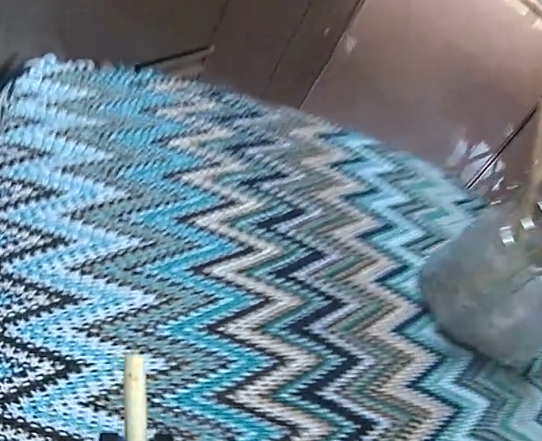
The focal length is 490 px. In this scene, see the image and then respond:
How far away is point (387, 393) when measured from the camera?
0.969 ft

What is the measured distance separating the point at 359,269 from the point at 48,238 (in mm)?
220

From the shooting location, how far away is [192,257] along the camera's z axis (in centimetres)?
28.9

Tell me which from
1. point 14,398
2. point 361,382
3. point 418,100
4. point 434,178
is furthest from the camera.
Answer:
point 418,100

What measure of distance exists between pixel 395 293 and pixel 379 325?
1.66 inches

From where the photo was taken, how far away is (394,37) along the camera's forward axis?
3.474 ft

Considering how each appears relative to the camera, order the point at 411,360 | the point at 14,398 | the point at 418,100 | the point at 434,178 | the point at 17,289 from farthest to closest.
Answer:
1. the point at 418,100
2. the point at 434,178
3. the point at 411,360
4. the point at 17,289
5. the point at 14,398

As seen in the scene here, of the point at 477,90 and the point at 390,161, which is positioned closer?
the point at 390,161

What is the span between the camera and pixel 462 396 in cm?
33.1

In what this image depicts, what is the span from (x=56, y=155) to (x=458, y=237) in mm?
297

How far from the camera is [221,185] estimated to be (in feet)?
1.135

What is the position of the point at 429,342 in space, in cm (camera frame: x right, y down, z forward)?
(12.3, 8.5, 34.9)

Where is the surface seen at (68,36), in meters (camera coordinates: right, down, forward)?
(-0.163, -0.167, 0.378)

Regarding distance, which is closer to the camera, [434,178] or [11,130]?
[11,130]

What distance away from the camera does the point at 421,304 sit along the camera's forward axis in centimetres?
37.5

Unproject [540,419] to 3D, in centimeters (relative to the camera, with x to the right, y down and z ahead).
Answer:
(25.9, 15.8, 37.1)

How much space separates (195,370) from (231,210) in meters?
0.126

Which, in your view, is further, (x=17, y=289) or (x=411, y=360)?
(x=411, y=360)

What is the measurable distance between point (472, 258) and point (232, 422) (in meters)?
0.216

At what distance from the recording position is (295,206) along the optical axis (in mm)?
371

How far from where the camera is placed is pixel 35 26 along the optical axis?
33.4cm

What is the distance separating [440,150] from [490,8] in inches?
14.52

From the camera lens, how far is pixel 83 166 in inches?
11.78
